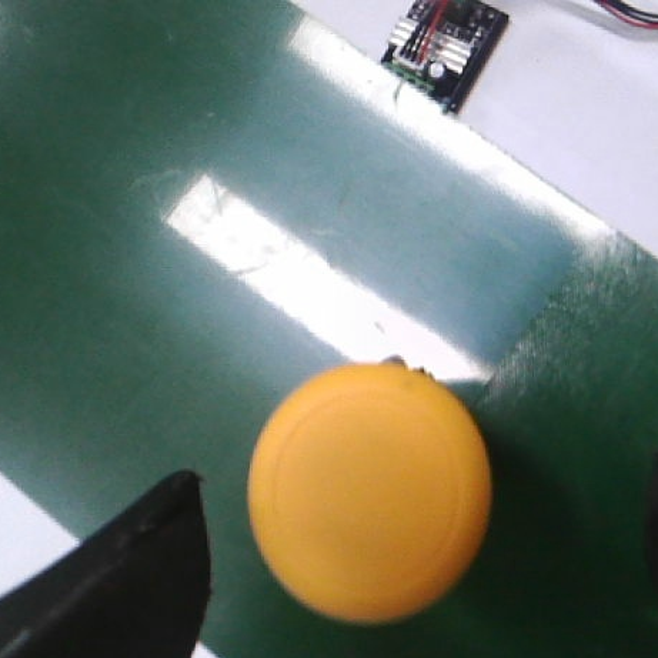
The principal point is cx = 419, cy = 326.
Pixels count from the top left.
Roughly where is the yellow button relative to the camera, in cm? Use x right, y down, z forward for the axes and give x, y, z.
(-0.7, 2.2, 10.8)
